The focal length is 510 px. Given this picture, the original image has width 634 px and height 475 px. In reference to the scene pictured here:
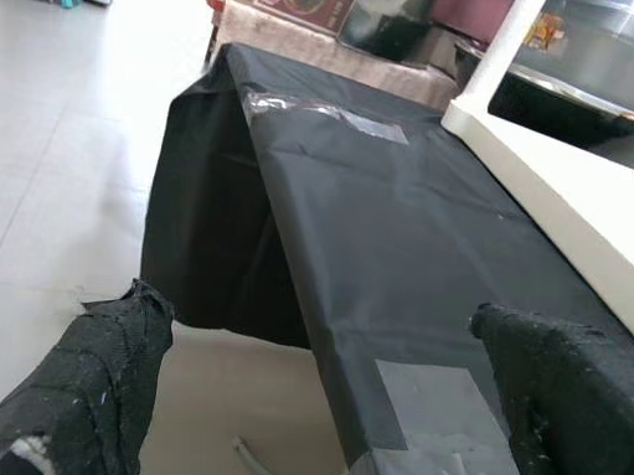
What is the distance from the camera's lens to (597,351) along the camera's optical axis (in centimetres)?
7.4

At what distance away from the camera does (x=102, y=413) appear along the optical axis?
0.07 m

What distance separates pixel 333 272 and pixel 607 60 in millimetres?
753

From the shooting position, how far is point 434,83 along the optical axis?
1.14 meters

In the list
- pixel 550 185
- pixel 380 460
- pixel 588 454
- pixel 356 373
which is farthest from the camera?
pixel 550 185

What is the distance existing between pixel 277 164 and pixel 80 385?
0.34 metres

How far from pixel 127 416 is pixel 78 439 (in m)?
0.01

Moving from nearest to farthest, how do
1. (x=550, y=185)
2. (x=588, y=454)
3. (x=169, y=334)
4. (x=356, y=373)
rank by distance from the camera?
(x=588, y=454)
(x=169, y=334)
(x=356, y=373)
(x=550, y=185)

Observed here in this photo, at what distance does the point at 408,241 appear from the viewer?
13.89 inches

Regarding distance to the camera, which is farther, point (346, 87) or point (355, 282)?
point (346, 87)

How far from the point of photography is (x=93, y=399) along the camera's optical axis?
6.5cm

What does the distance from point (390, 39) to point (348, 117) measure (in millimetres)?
623

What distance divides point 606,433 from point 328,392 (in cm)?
16.7

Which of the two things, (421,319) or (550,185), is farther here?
(550,185)

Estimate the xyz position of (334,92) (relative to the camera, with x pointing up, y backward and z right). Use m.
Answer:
(0.180, -0.634, 0.021)

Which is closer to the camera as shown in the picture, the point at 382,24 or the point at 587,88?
the point at 587,88

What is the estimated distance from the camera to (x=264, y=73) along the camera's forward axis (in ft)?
1.93

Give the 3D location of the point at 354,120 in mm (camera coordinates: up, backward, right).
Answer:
(123, -541, 39)

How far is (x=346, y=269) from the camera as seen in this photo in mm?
292

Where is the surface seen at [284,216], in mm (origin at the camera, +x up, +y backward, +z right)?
(13, -334, -22)

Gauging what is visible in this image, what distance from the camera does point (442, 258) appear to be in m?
0.35

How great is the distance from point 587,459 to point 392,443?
13.5 centimetres

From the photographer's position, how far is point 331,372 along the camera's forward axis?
226 mm
